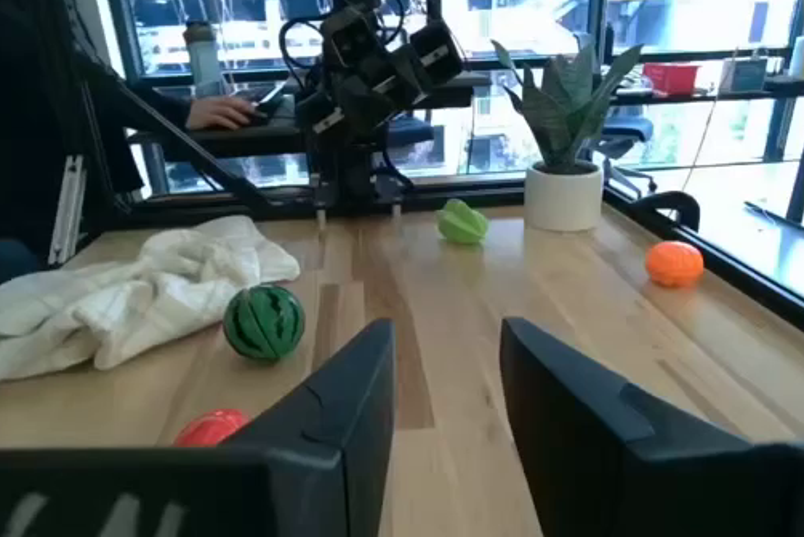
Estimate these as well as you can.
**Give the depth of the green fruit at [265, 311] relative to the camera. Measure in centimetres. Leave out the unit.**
40

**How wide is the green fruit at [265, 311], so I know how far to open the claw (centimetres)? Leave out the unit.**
6

